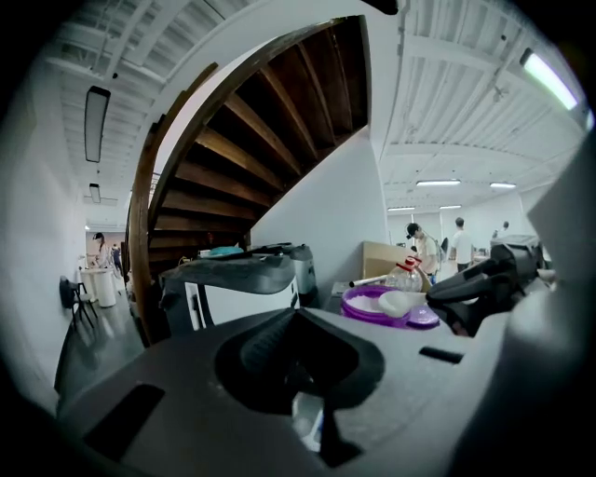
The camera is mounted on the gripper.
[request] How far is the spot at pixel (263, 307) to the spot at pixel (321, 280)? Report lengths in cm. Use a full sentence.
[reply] A string stretched from the spot at pixel (263, 307) to the spot at pixel (321, 280) would measure 126.1 centimetres.
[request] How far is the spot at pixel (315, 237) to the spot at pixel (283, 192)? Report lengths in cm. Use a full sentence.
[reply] A string stretched from the spot at pixel (315, 237) to the spot at pixel (283, 192) would measure 67.0 centimetres.
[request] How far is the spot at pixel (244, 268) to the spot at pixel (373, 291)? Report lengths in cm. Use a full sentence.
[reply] A string stretched from the spot at pixel (244, 268) to the spot at pixel (373, 291) would measure 44.1 centimetres.
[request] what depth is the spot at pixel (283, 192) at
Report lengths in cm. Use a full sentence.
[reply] Measured from the camera, the spot at pixel (283, 192) is 167.3 centimetres away.
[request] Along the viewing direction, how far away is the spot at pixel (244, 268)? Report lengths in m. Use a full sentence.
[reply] Seen from the camera, the spot at pixel (244, 268) lies at a depth of 0.502 metres.
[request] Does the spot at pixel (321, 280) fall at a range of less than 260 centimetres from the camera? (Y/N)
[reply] Y
